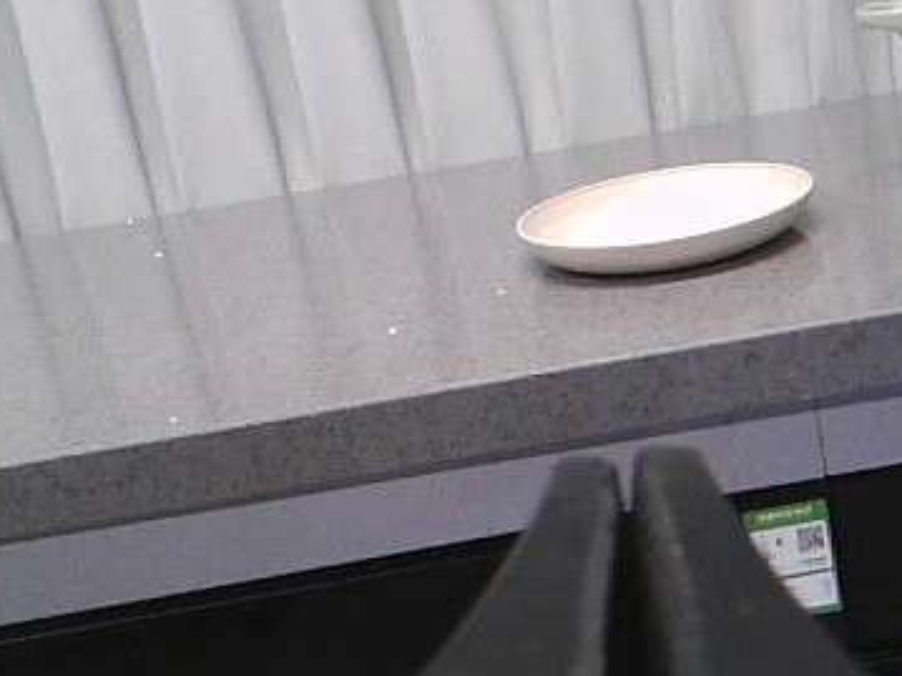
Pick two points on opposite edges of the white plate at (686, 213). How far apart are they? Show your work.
Actual span ≈ 18.1 cm
Edge pixels: (530, 245), (811, 189)
Span in pixels = √((811 − 530)² + (245 − 189)²) = 287 px
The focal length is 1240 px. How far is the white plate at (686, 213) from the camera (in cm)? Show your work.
Depth = focal length × actual span ÷ span in pixels = 1240 × 18.1 ÷ 287 = 78.2 cm
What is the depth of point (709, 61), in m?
1.227
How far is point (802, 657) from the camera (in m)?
0.082
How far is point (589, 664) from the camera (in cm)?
8.1
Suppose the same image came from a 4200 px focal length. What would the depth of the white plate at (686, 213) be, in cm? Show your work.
Depth = focal length × actual span ÷ span in pixels = 4200 × 18.1 ÷ 287 = 264.9 cm
